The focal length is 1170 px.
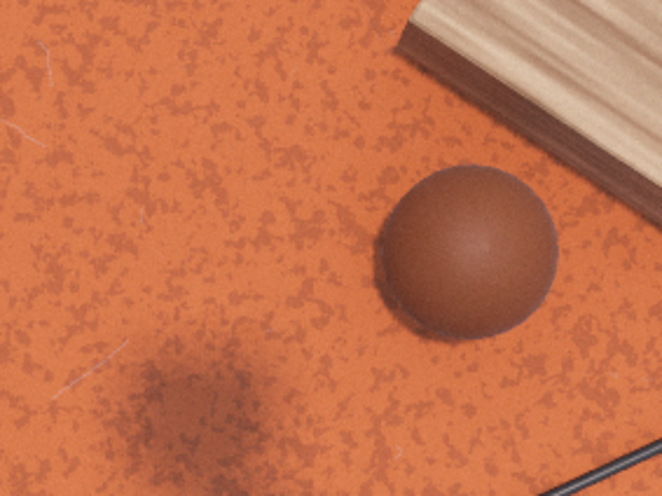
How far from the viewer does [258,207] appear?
1.014 ft

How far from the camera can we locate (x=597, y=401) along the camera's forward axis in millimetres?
311

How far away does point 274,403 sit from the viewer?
306 mm

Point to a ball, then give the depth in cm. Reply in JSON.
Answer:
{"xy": [471, 251], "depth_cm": 26.8}

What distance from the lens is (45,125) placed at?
30.8 cm

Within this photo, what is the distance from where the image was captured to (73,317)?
1.001ft

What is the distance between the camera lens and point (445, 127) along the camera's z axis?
313mm
